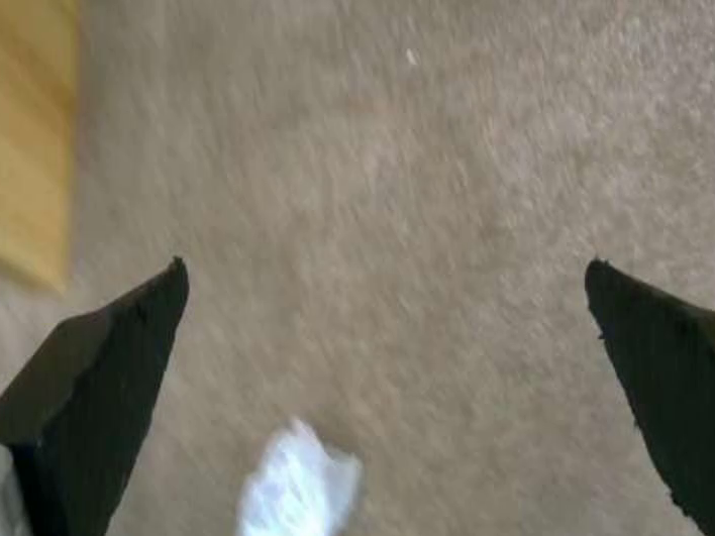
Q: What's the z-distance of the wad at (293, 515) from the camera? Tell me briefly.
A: 290 mm or so.
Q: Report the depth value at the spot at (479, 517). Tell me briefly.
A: Around 323 mm.
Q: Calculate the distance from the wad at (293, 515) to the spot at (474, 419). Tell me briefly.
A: About 132 mm.
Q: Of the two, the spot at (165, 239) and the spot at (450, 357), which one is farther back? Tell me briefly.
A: My answer is the spot at (165, 239).
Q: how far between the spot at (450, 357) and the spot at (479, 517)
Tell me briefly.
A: approx 82 mm
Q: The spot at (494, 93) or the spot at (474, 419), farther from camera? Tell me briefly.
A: My answer is the spot at (494, 93).
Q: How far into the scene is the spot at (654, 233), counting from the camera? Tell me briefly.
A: 350 mm.
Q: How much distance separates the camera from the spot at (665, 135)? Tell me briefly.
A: Looks like 367 mm.
